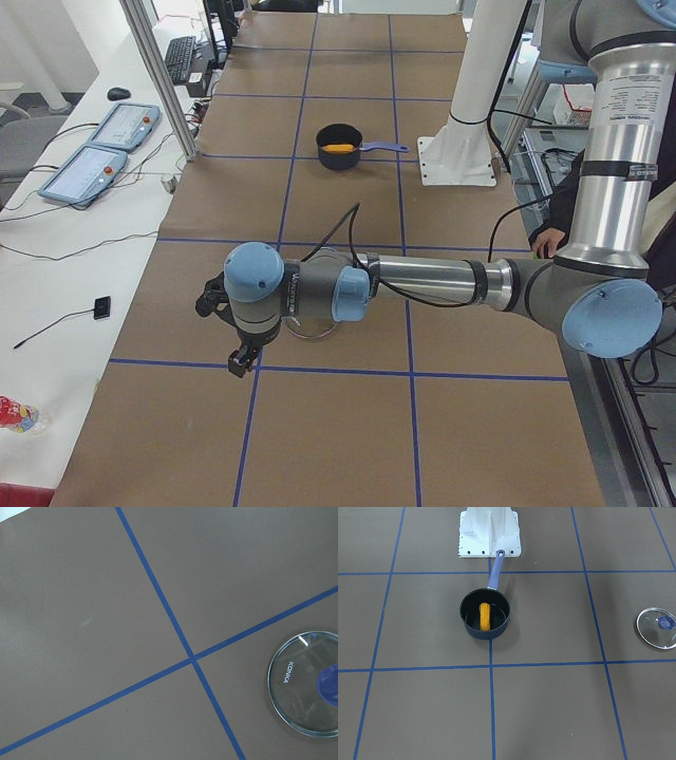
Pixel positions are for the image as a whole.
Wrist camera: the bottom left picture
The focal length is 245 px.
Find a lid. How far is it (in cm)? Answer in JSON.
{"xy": [306, 686], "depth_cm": 40.7}
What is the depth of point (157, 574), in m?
0.443
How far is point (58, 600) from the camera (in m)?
0.445
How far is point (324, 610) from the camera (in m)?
0.422
